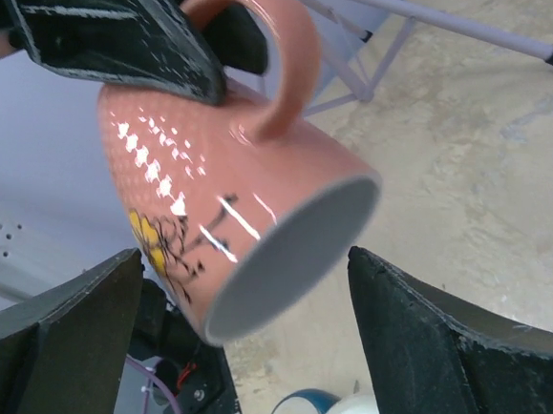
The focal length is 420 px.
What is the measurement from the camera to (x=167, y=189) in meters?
0.123

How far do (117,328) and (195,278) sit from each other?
0.027 meters

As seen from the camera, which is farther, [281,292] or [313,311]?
[313,311]

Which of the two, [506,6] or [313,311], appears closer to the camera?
[313,311]

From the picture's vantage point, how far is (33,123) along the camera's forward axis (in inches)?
25.44

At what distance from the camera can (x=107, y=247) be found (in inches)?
31.57

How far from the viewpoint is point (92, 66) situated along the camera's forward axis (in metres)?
0.146

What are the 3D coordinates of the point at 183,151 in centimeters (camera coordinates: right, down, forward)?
(-2.8, -1.7, 12.5)

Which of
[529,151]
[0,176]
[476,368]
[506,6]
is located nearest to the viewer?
[476,368]

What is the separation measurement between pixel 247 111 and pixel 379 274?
0.061m

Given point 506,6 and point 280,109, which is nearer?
point 280,109

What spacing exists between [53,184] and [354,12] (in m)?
0.605

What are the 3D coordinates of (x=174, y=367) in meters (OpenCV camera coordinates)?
(-0.148, 0.232, 0.588)

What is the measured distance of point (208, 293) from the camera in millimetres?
113

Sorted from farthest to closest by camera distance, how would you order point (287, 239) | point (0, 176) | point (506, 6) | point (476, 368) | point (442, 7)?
point (0, 176) → point (442, 7) → point (506, 6) → point (287, 239) → point (476, 368)

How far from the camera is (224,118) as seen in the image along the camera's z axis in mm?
126

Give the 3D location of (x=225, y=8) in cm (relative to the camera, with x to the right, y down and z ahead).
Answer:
(-1.6, -6.2, 12.8)

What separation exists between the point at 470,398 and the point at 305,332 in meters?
0.421

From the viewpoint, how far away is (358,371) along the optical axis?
1.329 ft

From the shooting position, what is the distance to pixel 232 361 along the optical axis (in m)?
0.534

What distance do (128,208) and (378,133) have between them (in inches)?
18.56

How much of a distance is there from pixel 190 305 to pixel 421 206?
0.378 metres

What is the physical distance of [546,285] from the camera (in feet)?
1.093
